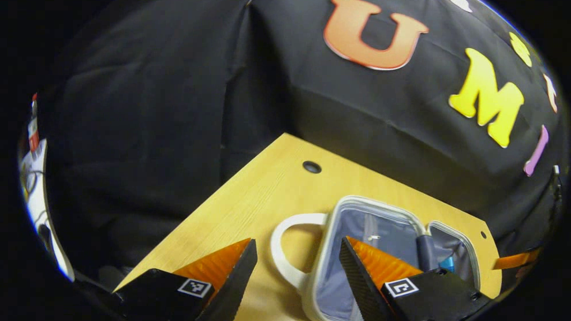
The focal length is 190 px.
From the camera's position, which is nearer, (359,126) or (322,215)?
(322,215)

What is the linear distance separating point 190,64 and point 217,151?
1.128 feet

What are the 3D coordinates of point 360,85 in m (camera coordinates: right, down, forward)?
(0.203, -0.239, 0.440)

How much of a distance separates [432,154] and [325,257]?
507 mm

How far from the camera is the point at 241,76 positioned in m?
0.505

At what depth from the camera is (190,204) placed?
0.627 meters

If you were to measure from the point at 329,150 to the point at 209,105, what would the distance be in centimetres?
40.5

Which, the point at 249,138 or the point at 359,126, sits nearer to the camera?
the point at 359,126

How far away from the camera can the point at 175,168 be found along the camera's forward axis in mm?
524

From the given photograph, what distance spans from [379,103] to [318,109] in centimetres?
18.1

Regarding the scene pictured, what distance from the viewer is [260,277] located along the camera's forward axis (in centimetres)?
18.5

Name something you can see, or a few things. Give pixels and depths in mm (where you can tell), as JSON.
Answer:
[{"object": "products", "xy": [446, 264]}, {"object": "suitcase", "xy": [373, 226], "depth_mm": 264}, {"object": "handle", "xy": [283, 244]}]

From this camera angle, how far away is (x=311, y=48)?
426 mm

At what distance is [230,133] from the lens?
2.072 feet

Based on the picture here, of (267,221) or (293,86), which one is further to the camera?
(293,86)

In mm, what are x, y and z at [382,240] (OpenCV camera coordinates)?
(156, 149, 242)

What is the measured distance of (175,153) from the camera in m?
0.499

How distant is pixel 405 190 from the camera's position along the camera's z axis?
0.491 meters
